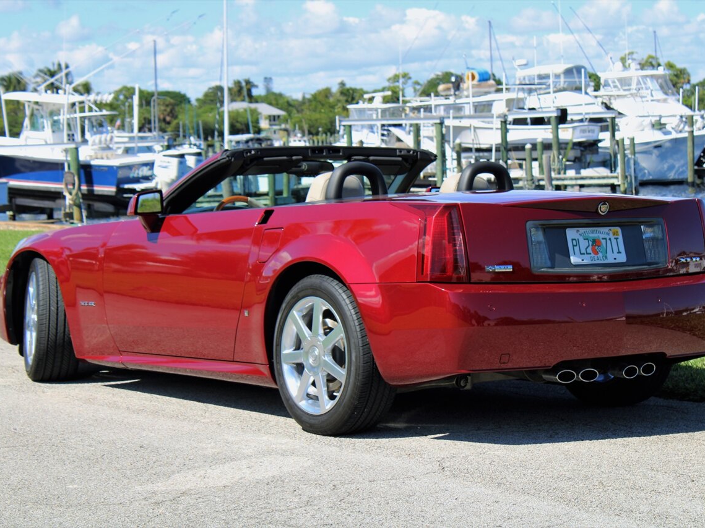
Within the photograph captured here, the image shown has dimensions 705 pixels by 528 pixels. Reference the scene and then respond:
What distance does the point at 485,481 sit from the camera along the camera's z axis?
4166 mm

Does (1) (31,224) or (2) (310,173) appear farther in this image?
(1) (31,224)

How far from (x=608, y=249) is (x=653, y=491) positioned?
1.26 meters

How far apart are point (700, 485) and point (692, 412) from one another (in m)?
1.52

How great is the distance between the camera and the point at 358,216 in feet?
16.1

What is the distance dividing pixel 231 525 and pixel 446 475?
98 centimetres

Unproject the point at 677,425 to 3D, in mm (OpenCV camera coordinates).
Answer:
(1584, 786, 5197)

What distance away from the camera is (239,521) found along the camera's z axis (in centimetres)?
378

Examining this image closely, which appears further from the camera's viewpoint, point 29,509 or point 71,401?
point 71,401

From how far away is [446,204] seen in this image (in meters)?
4.65

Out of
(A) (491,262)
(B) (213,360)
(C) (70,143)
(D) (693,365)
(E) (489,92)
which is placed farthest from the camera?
(E) (489,92)

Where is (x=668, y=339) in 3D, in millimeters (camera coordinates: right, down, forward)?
(1443, 346, 4867)

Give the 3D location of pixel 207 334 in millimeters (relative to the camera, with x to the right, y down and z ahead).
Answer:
(-772, 373, 5689)

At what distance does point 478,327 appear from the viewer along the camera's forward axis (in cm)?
446

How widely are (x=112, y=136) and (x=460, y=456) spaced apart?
4386cm

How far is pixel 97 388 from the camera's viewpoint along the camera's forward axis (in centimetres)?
678

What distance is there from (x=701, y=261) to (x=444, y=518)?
7.13 feet

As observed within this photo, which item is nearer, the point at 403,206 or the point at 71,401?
the point at 403,206

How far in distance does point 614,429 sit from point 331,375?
54.8 inches

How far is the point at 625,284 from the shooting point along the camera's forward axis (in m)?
4.78

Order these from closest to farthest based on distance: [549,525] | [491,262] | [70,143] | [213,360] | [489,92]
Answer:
[549,525] → [491,262] → [213,360] → [70,143] → [489,92]

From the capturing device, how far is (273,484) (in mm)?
4250

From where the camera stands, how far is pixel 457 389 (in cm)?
637
